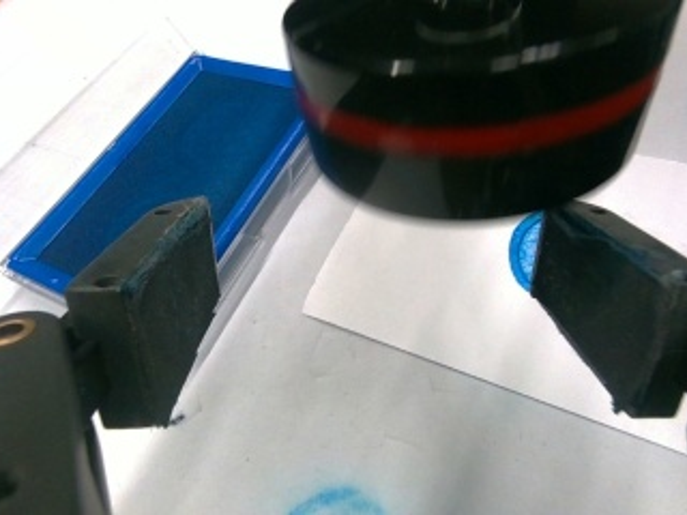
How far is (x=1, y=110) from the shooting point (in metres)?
0.275

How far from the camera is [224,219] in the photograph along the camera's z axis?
17.9 centimetres

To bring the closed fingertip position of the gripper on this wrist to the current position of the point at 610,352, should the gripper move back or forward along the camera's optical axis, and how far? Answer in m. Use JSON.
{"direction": "back", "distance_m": 0.020}

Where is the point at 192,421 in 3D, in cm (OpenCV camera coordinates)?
(-5.0, 5.4, 15.5)

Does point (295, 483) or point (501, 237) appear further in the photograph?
point (501, 237)

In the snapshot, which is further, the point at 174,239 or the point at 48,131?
the point at 48,131

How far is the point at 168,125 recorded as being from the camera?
215 mm

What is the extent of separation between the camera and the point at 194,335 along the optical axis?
3.82 inches

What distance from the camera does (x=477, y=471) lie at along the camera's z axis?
0.432 feet

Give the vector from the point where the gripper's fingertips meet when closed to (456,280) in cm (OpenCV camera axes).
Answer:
(3.3, 1.2, 5.6)

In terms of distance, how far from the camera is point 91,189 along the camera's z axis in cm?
20.1

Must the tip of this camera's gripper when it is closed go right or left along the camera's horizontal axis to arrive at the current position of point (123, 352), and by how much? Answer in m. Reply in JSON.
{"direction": "left", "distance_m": 0.042}

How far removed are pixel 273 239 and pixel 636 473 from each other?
141mm

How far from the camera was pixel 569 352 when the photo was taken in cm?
14.3

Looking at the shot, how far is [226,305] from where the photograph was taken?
0.577ft

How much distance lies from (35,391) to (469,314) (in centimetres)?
12.6

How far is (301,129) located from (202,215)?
0.105m

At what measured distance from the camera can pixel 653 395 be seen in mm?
80

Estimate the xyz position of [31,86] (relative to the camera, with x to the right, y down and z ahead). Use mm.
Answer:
(-188, -103, 282)

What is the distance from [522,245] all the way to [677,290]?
0.095 meters

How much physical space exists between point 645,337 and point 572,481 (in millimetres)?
68

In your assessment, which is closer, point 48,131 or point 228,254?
point 228,254

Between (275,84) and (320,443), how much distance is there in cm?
15.8

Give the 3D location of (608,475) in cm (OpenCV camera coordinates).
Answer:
(7.2, 6.0, 12.5)

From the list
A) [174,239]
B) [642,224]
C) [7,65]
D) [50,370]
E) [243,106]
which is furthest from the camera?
[7,65]

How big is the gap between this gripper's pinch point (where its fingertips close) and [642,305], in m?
0.055

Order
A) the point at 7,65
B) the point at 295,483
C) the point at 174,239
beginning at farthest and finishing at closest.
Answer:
the point at 7,65 > the point at 295,483 > the point at 174,239
